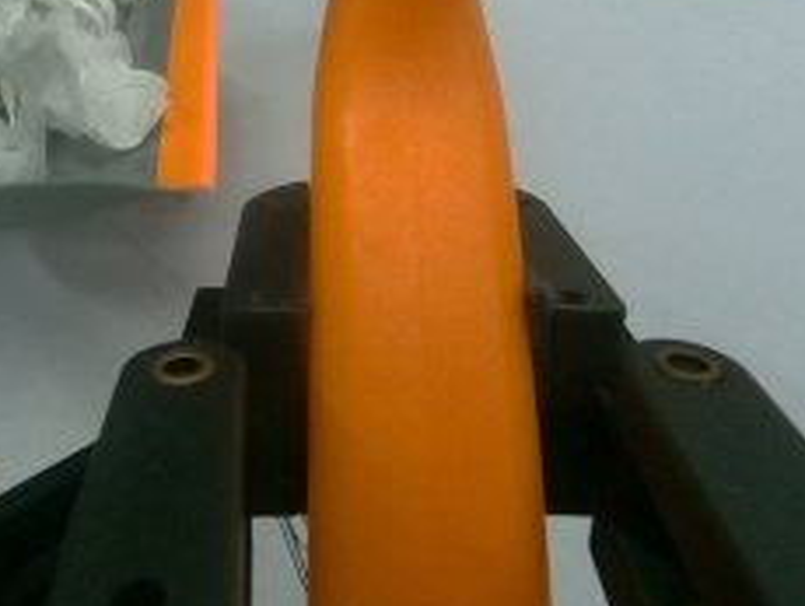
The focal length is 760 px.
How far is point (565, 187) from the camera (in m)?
0.289
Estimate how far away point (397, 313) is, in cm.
7.7
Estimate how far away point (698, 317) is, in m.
0.238
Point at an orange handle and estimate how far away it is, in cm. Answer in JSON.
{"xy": [428, 485], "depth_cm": 7.0}
